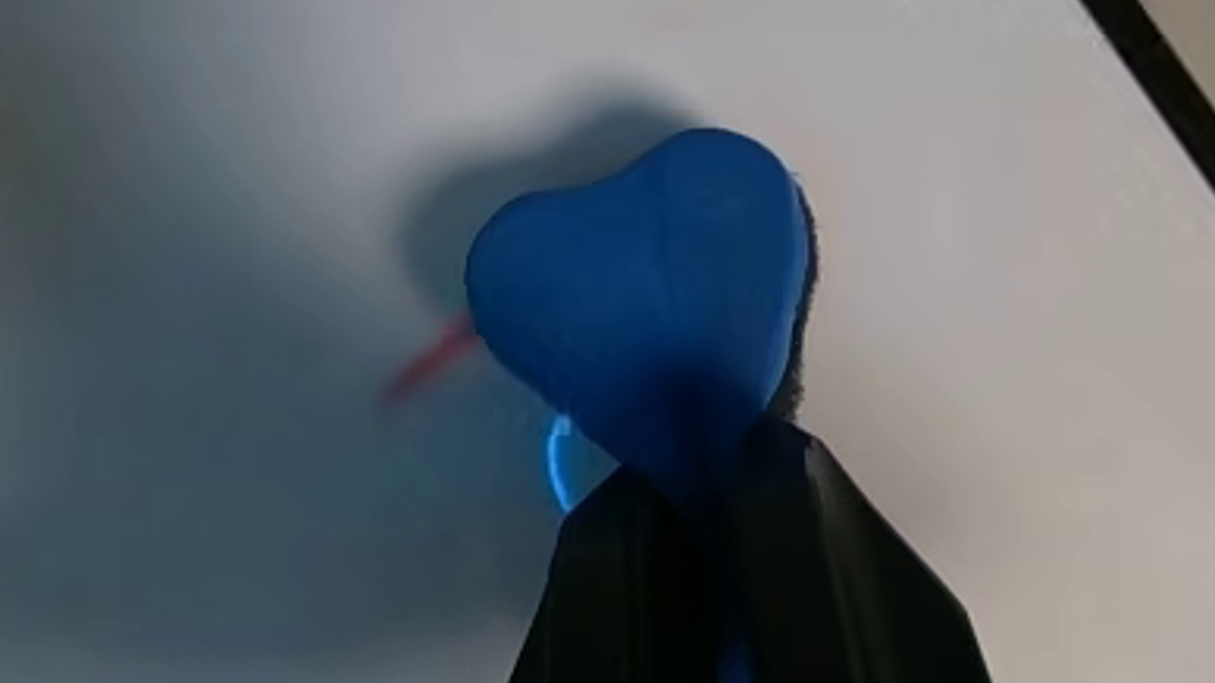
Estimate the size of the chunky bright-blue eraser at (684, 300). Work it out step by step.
Physical size ≈ 3.2 cm
Opposite edges: (559, 192), (782, 384)
Size in the image = √((782 - 559)² + (384 - 192)²) = 294 px
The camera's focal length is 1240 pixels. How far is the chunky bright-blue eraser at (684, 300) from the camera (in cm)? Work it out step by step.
Distance = focal length × physical size / size in the image = 1240 × 3.2 / 294 = 13.5 cm
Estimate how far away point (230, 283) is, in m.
0.159
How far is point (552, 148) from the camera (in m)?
0.152
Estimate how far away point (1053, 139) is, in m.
0.146
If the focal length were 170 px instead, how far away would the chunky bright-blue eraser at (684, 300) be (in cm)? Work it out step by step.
Distance = focal length × physical size / size in the image = 170 × 3.2 / 294 = 1.9 cm
